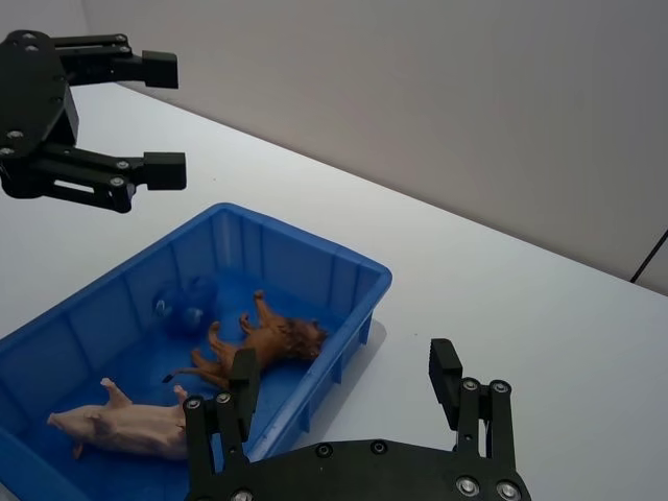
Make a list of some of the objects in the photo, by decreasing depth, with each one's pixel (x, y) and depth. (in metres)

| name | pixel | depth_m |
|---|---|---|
| brown lion figurine | [277, 337] | 0.319 |
| blue plastic bin | [57, 361] | 0.279 |
| pink pig figurine | [120, 424] | 0.253 |

